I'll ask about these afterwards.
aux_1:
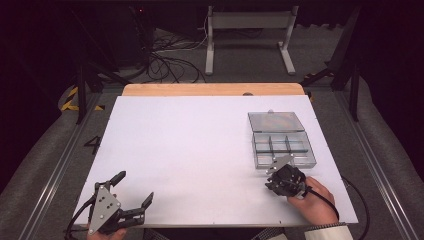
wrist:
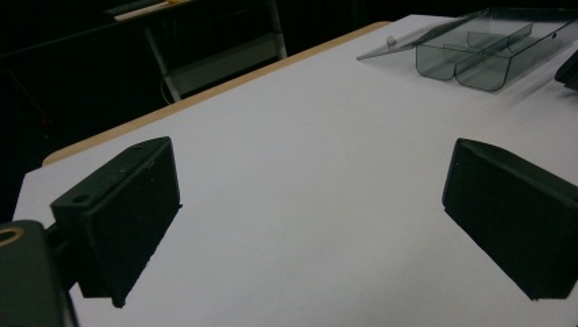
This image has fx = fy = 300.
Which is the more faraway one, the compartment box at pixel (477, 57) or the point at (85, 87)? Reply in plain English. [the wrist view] Of the pair the compartment box at pixel (477, 57) and the point at (85, 87), the one farther out is the point at (85, 87).
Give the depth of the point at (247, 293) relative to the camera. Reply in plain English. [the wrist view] The scene depth at the point at (247, 293) is 21.2 cm.
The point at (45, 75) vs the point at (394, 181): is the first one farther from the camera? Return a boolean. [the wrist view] True
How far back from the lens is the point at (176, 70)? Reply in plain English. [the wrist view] The point at (176, 70) sits 169.8 cm from the camera.
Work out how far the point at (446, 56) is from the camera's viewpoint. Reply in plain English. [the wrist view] The camera sees the point at (446, 56) at a depth of 38.3 cm.
